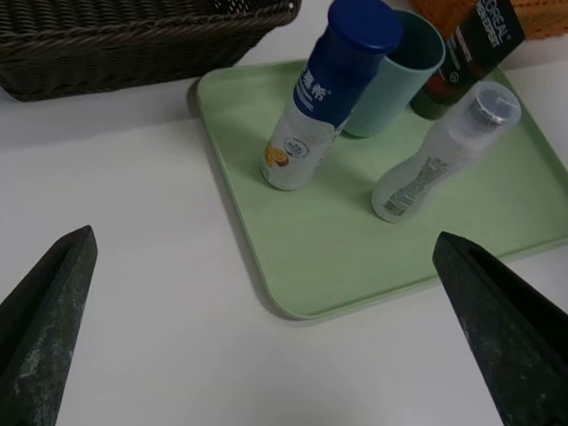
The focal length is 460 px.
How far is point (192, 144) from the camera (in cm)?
43.6
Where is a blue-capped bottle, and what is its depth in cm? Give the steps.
Position in the image: (321, 106)
Opposite edges: (296, 79), (356, 107)
Size in pixels = sqrt((356 - 296)**2 + (107 - 79)**2) = 66 px
True size ~ 4.7 cm
Depth = focal length * true size / size in pixels = 460 * 4.7 / 66 = 32.8 cm
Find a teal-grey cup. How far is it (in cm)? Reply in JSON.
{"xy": [398, 78], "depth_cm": 38.8}
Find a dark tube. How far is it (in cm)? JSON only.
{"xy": [473, 49], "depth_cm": 43.1}
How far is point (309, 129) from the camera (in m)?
0.349
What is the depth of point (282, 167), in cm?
40.0
